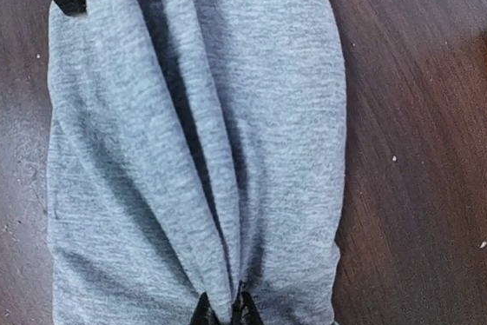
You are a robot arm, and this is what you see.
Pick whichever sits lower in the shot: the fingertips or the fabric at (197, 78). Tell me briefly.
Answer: In the shot, the fingertips appear lower than the fabric at (197, 78).
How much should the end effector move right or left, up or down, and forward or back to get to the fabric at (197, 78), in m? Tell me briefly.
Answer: I'd say 0.009 metres to the left, 0.070 metres up and 0.028 metres forward.
